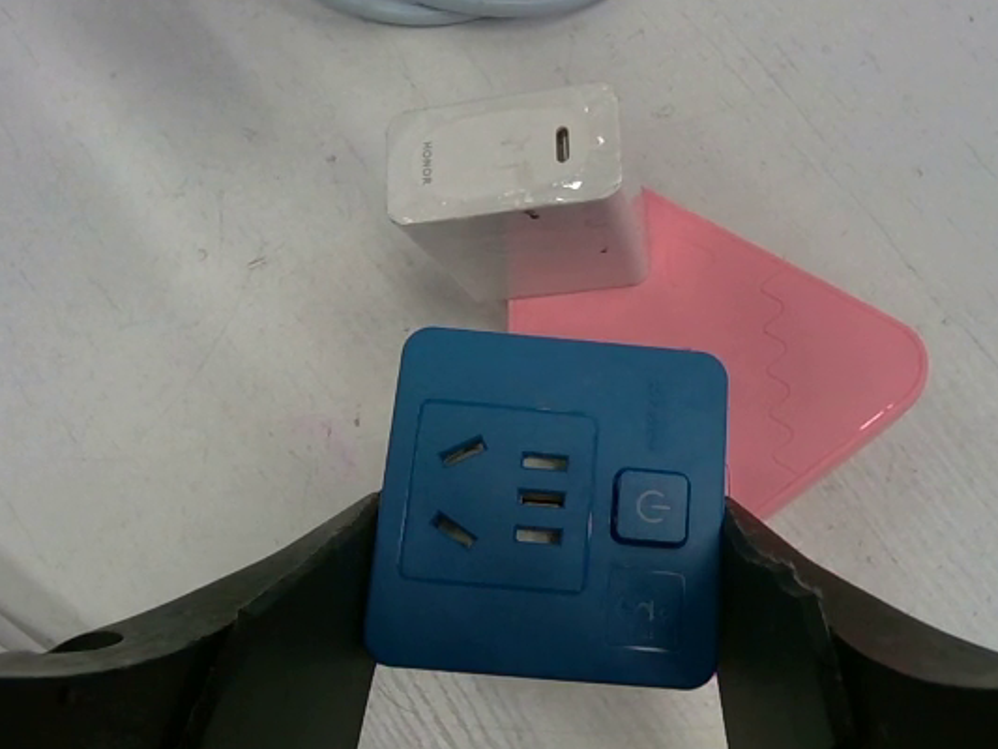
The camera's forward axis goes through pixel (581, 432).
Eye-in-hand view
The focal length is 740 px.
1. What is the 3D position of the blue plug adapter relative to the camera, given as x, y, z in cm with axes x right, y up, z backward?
(-0.5, -1.1, -12.5)
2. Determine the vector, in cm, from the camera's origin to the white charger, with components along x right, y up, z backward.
(-1.6, 5.4, -16.2)
